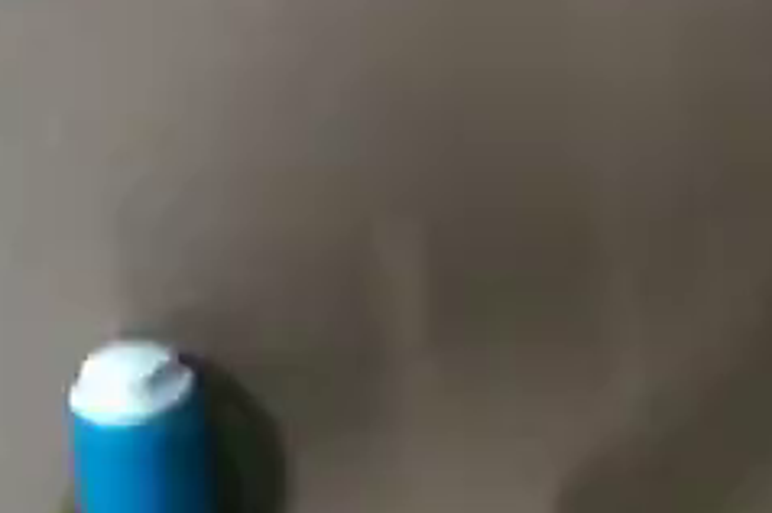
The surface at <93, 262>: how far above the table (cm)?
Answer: 0.0
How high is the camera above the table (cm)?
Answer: 15.0
